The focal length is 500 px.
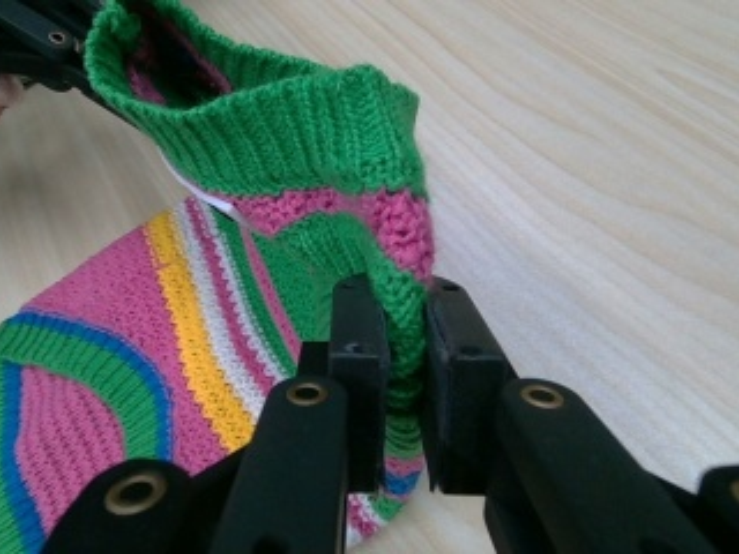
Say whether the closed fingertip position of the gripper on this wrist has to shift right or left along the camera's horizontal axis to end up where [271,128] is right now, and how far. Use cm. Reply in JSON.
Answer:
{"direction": "left", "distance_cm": 2.6}

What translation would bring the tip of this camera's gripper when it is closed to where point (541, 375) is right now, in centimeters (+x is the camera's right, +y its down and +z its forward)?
(5.6, 2.7, 6.3)

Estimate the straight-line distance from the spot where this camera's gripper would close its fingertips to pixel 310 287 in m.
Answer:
0.069

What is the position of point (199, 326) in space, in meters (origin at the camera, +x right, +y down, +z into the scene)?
(-0.069, 0.020, 0.199)

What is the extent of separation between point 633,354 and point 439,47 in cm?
17.3

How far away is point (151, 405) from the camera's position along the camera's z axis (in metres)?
0.187

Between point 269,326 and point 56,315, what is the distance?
9.9 centimetres

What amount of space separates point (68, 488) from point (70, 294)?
8.2cm

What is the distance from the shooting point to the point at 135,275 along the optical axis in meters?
0.213

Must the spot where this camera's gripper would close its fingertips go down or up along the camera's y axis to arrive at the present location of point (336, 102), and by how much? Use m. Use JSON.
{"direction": "up", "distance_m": 0.043}

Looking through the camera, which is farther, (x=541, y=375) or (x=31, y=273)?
(x=31, y=273)

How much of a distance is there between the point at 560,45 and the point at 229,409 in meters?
0.222

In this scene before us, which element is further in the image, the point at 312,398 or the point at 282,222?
the point at 282,222

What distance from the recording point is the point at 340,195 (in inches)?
4.91

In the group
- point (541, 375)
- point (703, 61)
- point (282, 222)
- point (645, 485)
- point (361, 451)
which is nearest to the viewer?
point (645, 485)

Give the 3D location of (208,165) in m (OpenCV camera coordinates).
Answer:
(-0.045, -0.031, 0.137)

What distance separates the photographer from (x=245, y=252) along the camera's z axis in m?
0.209

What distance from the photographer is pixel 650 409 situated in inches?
6.51

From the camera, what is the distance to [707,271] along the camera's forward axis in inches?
7.21

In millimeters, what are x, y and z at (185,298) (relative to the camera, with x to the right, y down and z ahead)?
(-77, 9, 206)

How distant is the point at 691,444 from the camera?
159 millimetres

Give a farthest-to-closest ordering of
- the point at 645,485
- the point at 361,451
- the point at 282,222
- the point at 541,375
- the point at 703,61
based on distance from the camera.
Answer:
1. the point at 703,61
2. the point at 541,375
3. the point at 282,222
4. the point at 361,451
5. the point at 645,485

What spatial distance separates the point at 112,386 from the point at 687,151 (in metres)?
0.247

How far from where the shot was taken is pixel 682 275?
18.4cm

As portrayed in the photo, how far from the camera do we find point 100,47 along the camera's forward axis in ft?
0.444

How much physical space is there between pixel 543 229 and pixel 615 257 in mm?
27

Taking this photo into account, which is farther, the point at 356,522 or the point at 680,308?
the point at 680,308
